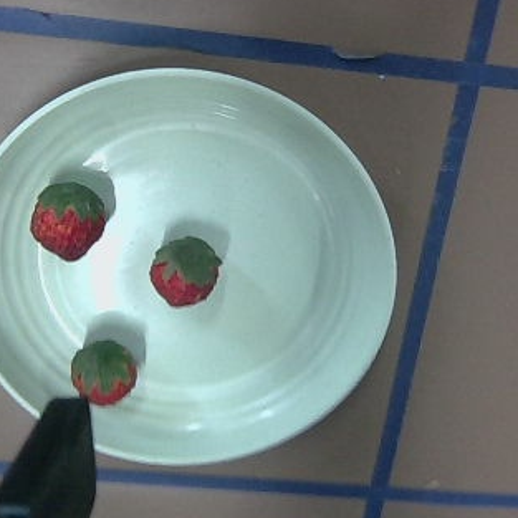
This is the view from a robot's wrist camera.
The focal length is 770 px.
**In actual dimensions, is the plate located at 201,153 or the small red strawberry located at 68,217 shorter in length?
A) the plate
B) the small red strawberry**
B

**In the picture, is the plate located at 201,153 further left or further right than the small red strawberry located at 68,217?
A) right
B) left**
A

